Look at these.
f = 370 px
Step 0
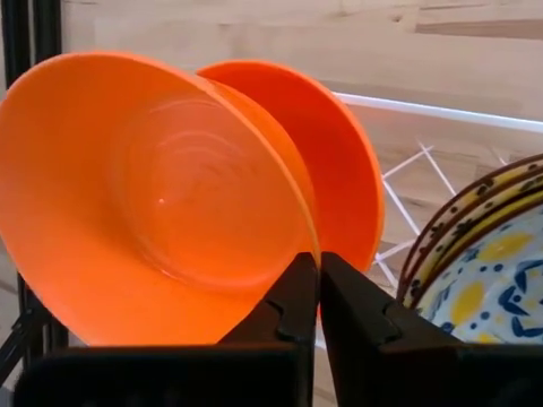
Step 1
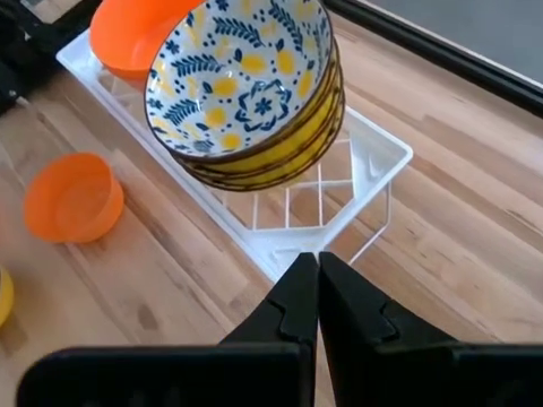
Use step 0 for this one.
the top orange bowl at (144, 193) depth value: 6.4 inches
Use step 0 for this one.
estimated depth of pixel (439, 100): 11.5 inches
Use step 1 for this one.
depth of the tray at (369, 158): 10.8 inches
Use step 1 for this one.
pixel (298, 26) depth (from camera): 8.7 inches
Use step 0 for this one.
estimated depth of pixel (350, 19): 12.1 inches
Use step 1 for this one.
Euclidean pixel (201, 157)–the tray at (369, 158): 5.5 inches
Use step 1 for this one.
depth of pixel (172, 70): 9.3 inches
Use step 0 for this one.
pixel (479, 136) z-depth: 11.2 inches
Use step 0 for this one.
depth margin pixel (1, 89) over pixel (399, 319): 16.6 inches
